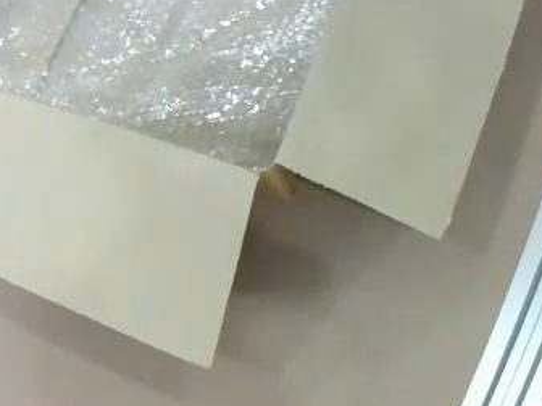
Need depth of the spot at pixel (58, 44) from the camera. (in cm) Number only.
43.9

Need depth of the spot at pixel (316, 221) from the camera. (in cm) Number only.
40.2

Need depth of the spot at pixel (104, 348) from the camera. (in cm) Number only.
41.4

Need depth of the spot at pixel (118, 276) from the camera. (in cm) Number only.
35.5

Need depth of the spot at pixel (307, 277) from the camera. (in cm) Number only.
39.8

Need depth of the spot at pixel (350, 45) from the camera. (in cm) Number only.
31.3

